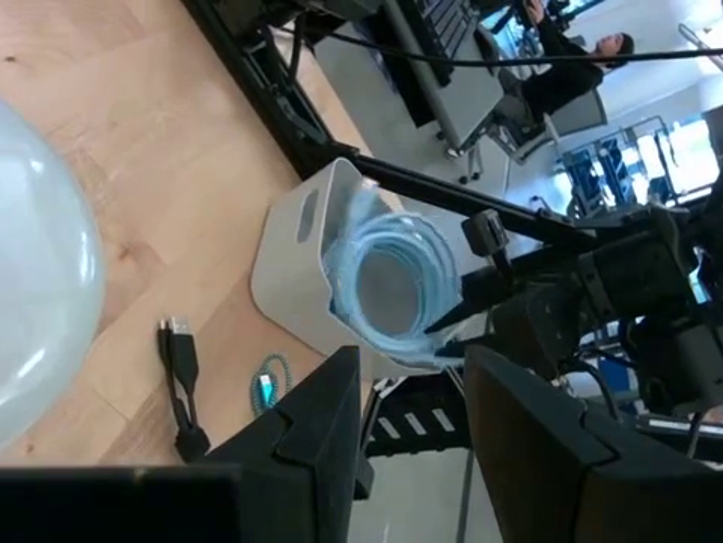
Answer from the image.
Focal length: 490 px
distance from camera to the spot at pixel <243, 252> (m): 0.413
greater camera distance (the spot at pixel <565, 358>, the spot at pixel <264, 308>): spot at pixel <264, 308>
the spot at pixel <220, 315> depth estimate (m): 0.372
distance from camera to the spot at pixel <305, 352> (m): 0.438
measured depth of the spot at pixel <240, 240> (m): 0.414
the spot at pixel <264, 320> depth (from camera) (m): 0.408
